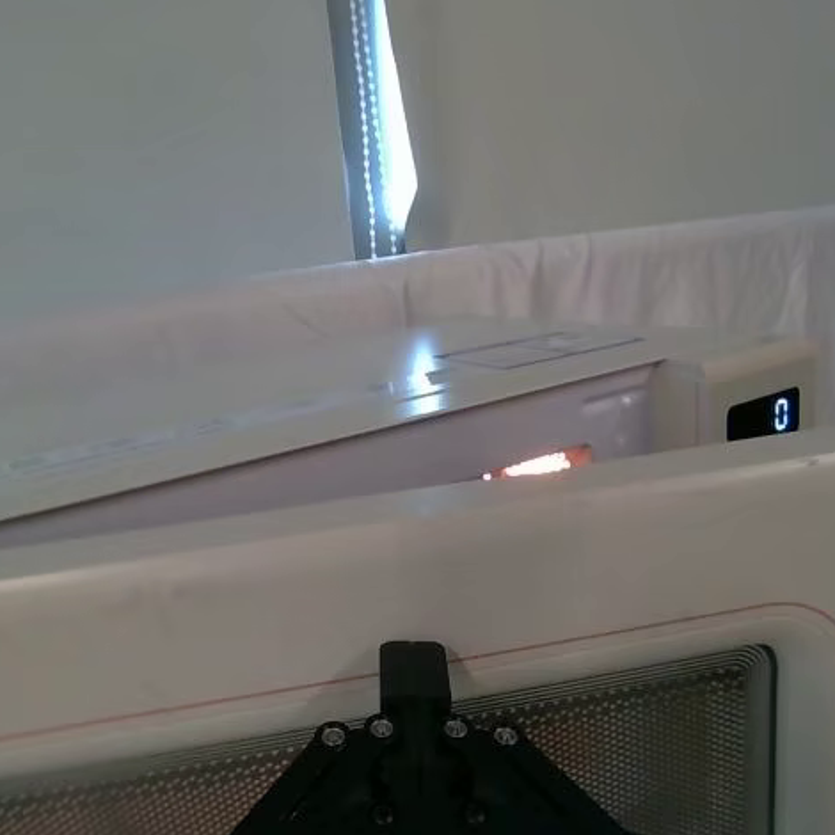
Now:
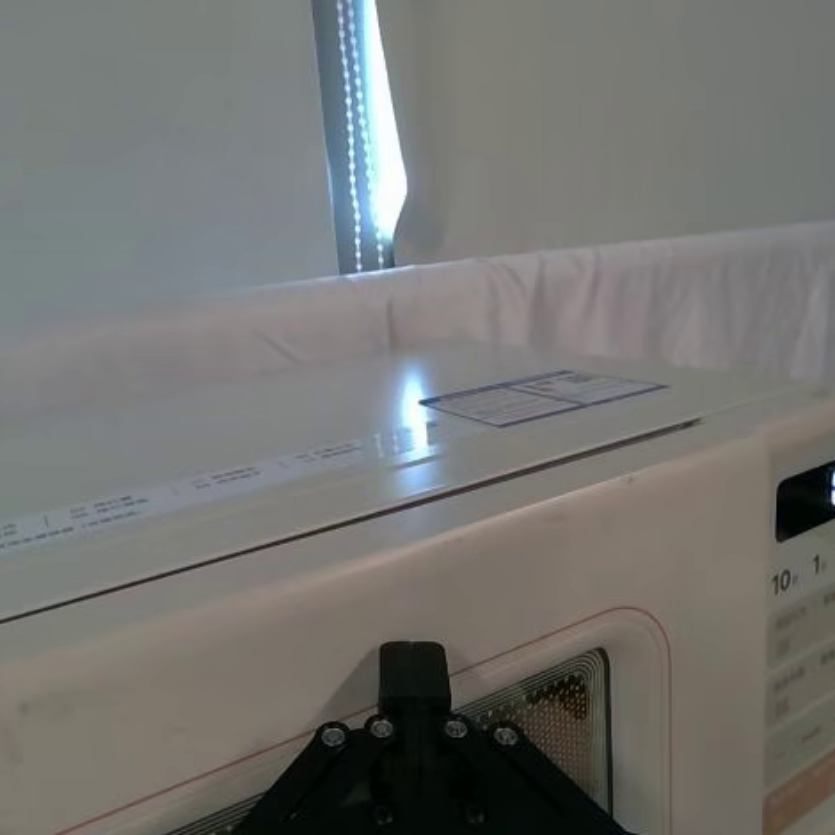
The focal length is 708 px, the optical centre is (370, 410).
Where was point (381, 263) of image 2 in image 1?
[393, 251]
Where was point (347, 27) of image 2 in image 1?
[361, 37]
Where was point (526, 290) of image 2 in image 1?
[527, 272]
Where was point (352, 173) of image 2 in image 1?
[367, 170]
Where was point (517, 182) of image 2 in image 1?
[518, 176]
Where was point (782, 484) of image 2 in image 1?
[730, 410]
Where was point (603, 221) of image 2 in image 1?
[598, 211]
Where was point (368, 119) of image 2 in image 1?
[381, 121]
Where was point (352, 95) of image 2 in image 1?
[366, 98]
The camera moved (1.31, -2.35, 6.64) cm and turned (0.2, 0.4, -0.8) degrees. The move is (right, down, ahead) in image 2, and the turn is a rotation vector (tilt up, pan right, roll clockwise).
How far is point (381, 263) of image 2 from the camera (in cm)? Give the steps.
Match in image 1: (393, 251)
Lens distortion: small
Corrected for the turn = (393, 251) rotated by (-0.2, -0.4, 0.8) degrees = (390, 254)
Disparity in x = 390 - 381 = 9 px, too small to triangulate
Depth by eye ≈ 76.9 cm
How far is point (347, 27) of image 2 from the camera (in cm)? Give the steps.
Match in image 1: (361, 37)
Lens distortion: small
Corrected for the turn = (361, 37) rotated by (-0.2, -0.4, 0.8) degrees = (361, 40)
Disparity in x = 361 - 347 = 14 px
Pixels from centre = 361 - 370 = -9 px
Depth = (focal length · move right - pixels from centre · move ahead) / disparity = (708 · 1.31 - (-9) · 6.64) / 14 = (927.48 - (-59.76)) / 14 = 987.24 / 14 = 70.5 cm
